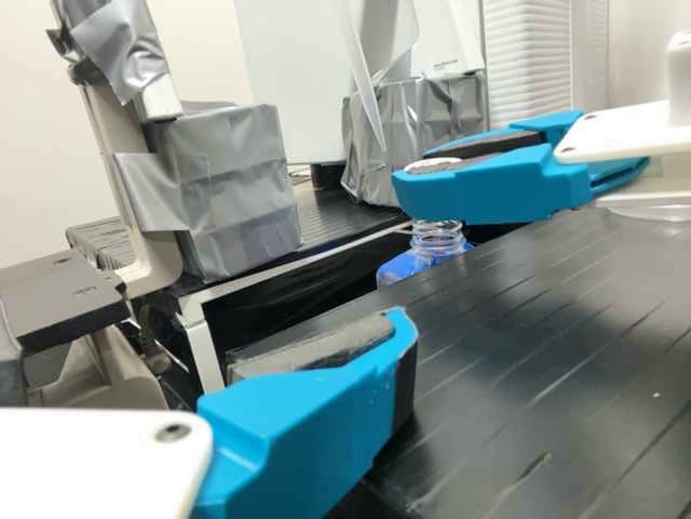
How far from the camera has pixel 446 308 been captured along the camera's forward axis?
235mm

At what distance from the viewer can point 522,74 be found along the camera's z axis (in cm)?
45.4

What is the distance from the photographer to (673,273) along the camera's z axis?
0.236 meters

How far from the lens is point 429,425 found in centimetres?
15.3

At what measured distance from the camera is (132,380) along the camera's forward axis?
295 mm

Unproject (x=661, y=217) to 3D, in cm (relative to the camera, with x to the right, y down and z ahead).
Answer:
(20.6, -2.8, 31.1)

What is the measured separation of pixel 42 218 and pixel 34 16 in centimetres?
34.9

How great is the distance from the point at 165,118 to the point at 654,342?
0.894 ft

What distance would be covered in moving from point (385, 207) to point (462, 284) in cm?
23.1

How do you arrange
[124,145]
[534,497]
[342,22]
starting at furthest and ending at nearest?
[342,22] → [124,145] → [534,497]

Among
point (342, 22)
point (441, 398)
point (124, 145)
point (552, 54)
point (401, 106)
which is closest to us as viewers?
point (441, 398)

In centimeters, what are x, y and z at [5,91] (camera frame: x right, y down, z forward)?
(-57.9, -28.8, 81.2)

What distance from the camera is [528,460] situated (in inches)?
5.25

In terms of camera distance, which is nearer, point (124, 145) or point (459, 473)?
point (459, 473)

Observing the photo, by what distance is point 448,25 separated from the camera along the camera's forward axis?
1.378ft

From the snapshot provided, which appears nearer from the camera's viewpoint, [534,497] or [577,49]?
[534,497]

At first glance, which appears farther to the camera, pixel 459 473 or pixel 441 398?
pixel 441 398

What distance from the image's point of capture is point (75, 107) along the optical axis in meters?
0.869

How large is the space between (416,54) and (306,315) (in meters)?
0.385

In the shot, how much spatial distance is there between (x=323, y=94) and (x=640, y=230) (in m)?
0.402

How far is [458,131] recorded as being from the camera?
428 millimetres

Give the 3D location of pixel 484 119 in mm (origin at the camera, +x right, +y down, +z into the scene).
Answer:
(130, -132, 446)

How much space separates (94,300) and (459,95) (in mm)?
331
